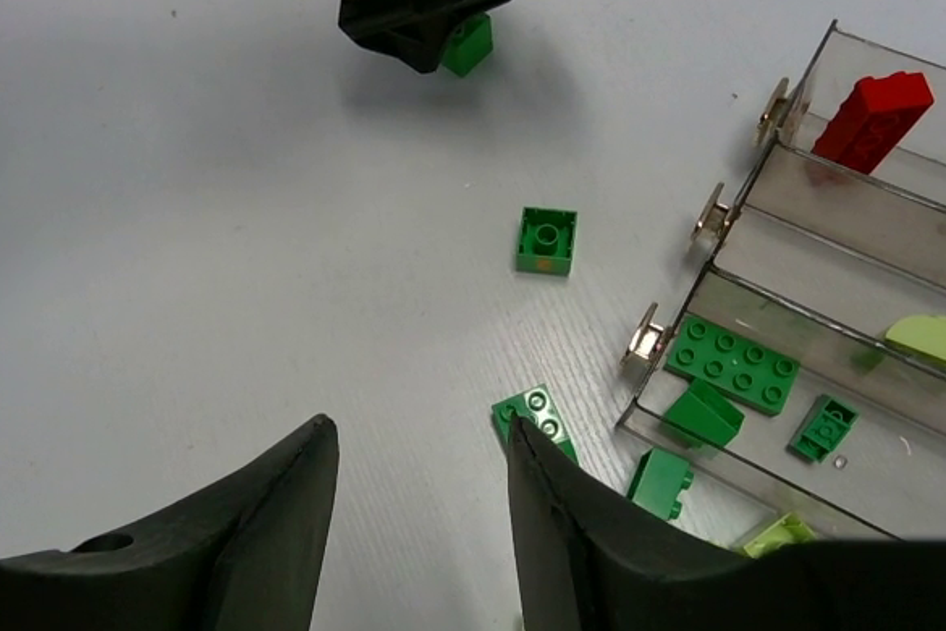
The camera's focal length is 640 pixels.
Would pulling the red lego @ (880,109) to the left bring it closer to the centre of the photo? yes
Does nudging the red lego @ (880,109) on its right side, as the camera sees it, move it farther or closer, relative to the square dark green lego @ (547,228)? closer
If a gradient fades the image to black at its top edge, which of the square dark green lego @ (547,228) or the red lego @ (880,109) would be dimmed more? the red lego
In top-left-origin pixel coordinates, is the y of the square dark green lego @ (547,228) minus the y of the red lego @ (880,109) negative or positive? positive
